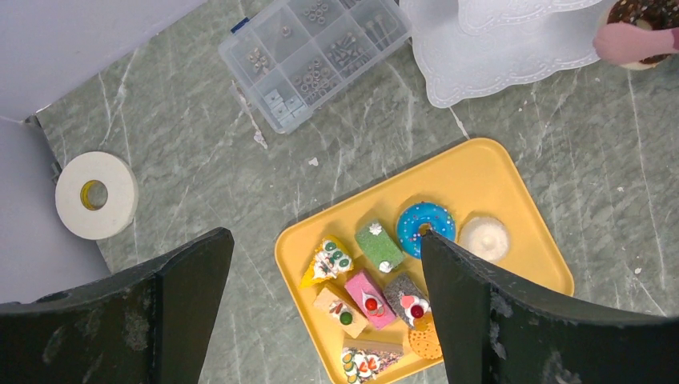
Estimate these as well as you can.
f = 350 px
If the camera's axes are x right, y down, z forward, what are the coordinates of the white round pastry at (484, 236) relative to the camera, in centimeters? 16.5, 4.8, 38.8
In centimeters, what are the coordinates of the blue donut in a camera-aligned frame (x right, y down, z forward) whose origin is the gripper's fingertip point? 10.3, 0.5, 24.7
